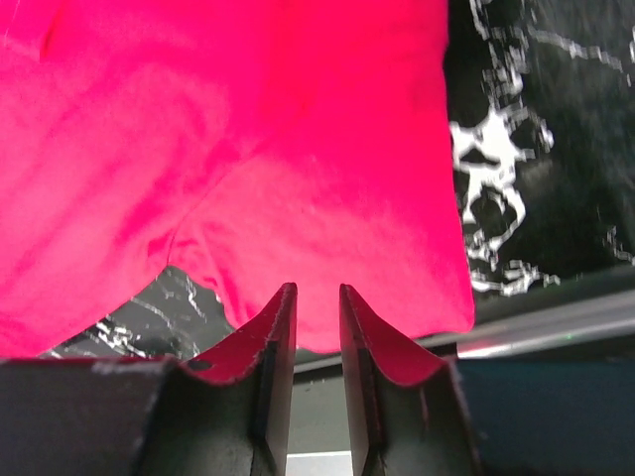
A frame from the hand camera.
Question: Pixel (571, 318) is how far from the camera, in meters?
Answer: It's 0.223 m away.

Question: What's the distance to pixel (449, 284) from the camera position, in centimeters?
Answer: Depth: 22.3 cm.

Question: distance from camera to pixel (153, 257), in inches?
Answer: I'd say 10.4 in.

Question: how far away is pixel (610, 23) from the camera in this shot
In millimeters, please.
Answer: It's about 132 mm away.

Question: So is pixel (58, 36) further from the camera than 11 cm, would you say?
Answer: Yes

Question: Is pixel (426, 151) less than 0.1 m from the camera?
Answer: No

